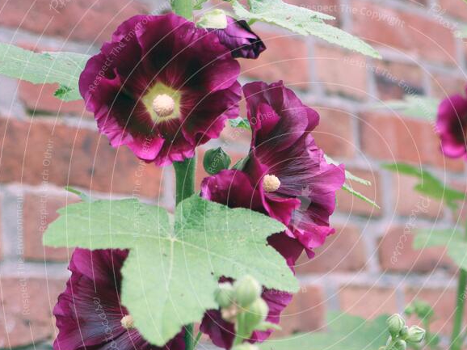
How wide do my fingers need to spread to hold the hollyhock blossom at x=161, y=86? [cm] 10 cm.
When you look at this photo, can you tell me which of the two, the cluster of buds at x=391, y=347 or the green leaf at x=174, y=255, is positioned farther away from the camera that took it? The cluster of buds.
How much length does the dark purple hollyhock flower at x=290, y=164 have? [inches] 4 in.
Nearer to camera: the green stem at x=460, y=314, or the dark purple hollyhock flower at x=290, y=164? The dark purple hollyhock flower.
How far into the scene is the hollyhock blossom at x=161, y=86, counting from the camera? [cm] 74 cm.
